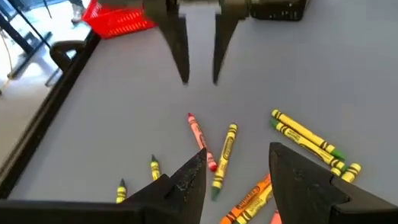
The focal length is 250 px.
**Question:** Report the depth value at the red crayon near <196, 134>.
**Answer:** 11.5 in

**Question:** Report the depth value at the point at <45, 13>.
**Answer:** 126.7 in

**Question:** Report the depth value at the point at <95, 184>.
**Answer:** 11.5 in

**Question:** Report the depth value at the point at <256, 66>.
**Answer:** 13.9 in

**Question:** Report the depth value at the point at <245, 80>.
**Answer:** 13.4 in

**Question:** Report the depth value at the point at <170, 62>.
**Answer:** 16.3 in

